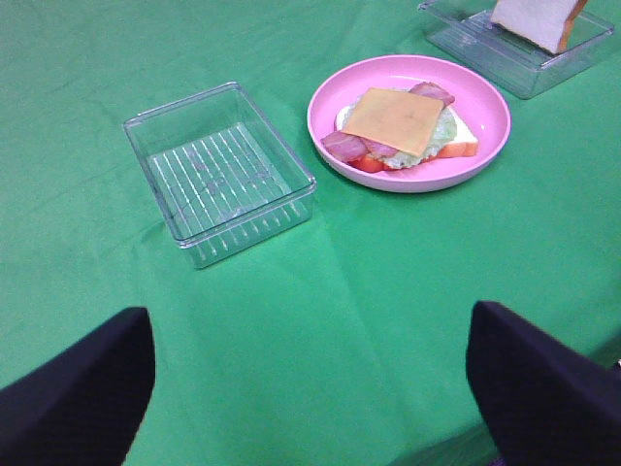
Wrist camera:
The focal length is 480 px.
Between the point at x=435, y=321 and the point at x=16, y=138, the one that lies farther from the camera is the point at x=16, y=138.
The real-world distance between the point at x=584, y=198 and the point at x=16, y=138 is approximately 62.5 cm.
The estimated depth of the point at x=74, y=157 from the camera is 54.5 cm.
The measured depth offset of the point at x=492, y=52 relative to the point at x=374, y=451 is 24.4 cm.
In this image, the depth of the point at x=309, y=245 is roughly 44.4 cm.
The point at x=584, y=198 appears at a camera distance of 46.1 cm.
